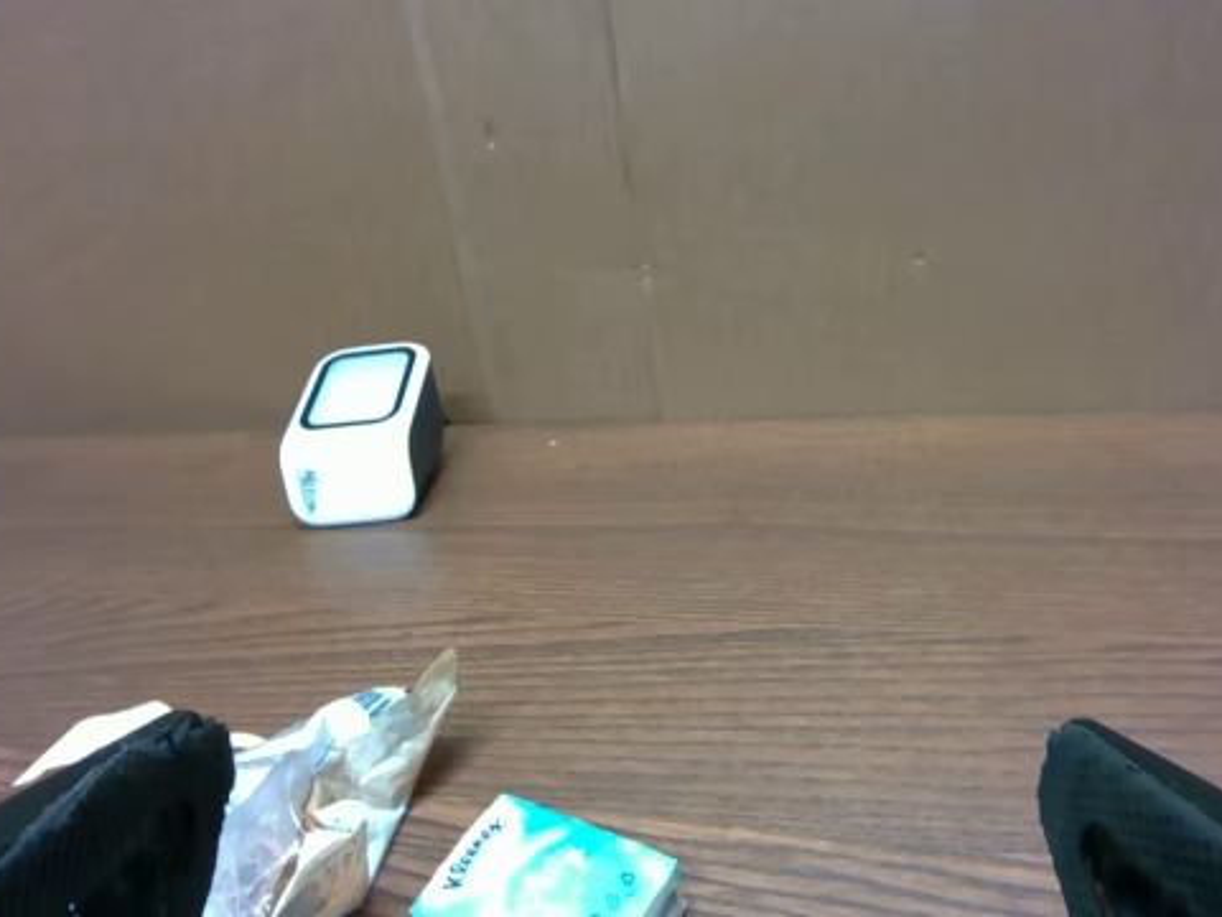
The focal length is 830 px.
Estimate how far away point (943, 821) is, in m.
0.29
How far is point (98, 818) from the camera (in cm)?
7.3
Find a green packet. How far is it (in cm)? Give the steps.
Location: (535, 864)
Endpoints: (449, 855), (670, 855)
Size in pixels = 670 - 449 = 221 px
Actual size ~ 7.5 cm
Depth = focal length * actual size / size in pixels = 830 * 7.5 / 221 = 28.2 cm
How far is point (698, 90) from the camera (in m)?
0.54
